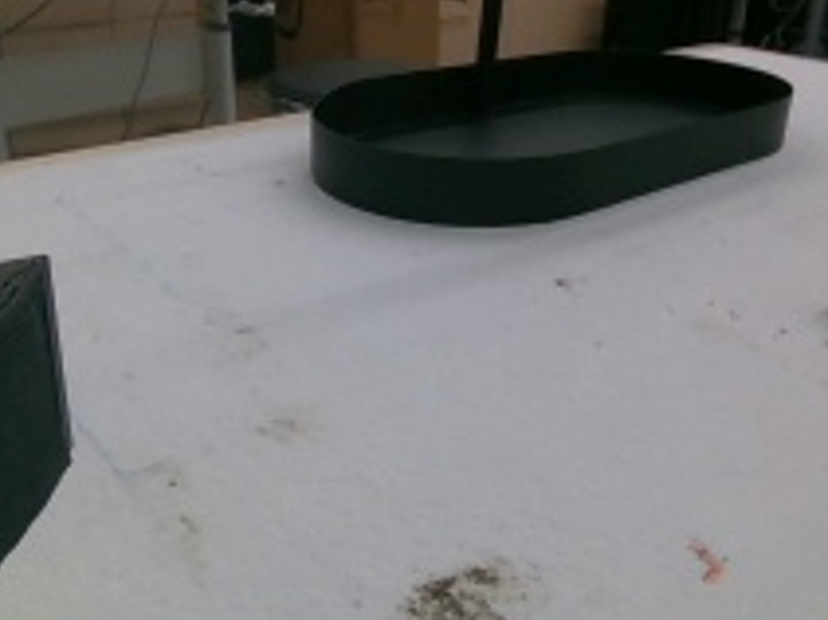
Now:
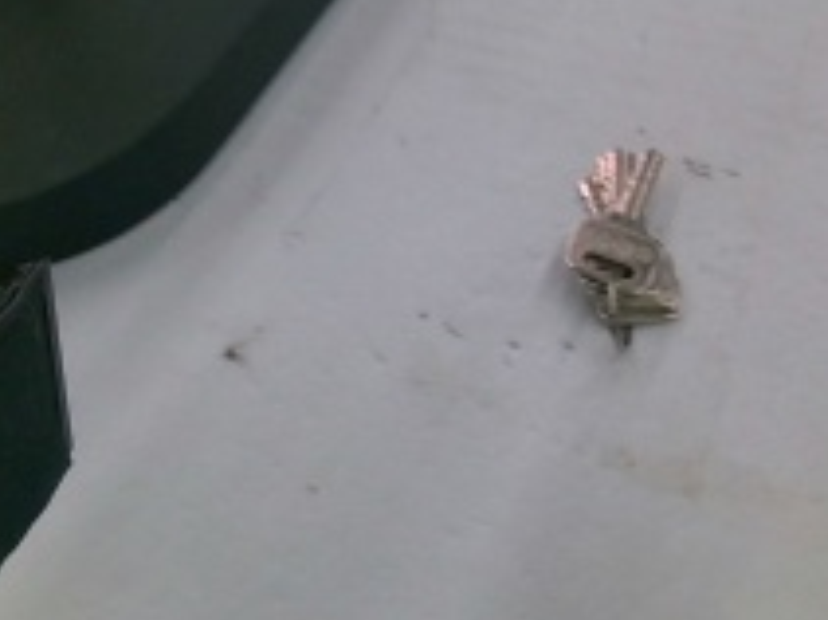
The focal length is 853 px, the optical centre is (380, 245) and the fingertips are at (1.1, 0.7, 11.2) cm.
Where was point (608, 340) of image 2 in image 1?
out of view
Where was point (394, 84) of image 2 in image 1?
[723, 217]
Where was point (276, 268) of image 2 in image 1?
[607, 261]
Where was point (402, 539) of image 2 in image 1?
[659, 378]
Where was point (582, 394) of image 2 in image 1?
out of view
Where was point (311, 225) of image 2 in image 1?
[639, 252]
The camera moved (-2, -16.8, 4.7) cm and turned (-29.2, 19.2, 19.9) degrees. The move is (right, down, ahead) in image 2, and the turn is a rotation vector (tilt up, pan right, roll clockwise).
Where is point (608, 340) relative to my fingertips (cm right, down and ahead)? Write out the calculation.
In image 1: out of view, so can't triangulate
Estimated depth ≈ 22.0 cm
Right of the camera = (x − centre x) × depth / focal length = (608 − 380) × 22.0 / 853 = 5.9 cm
Down from the camera = (y − centre y) × depth / focal length = (340 − 245) × 22.0 / 853 = 2.5 cm
From the fingertips = (right, down, depth) − fingertips = (5.9, 2.5, 22.0) − (1.1, 0.7, 11.2) = (4.8, 1.8, 10.8) cm
Between the fingers? no
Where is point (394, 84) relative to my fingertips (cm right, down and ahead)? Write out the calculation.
In image 1: (723, 217)
Lens distortion: small
Without the rotation = (723, 217) rotated by (29.2, -19.2, -19.9) degrees = (338, -329)
Parallax in y = -329 − 84 = -413 px
Pixels from centre = -329 − 245 = -574 px
Depth = (focal length × move down − pixels from centre × move ahead) / parallax = (853 × (-16.8) − (-574) × 4.7) / (-413) = (-14330.4 − (-2697.8)) / (-413) = -11632.6 / (-413) = 28.2 cm
Right of the camera = (x − centre x) × depth / focal length = (394 − 380) × 28.2 / 853 = 0.5 cm
Down from the camera = (y − centre y) × depth / focal length = (84 − 245) × 28.2 / 853 = -5.3 cm
From the fingertips = (right, down, depth) − fingertips = (0.5, -5.3, 28.2) − (1.1, 0.7, 11.2) = (-0.6, -6.0, 17.0) cm
Between the fingers? no
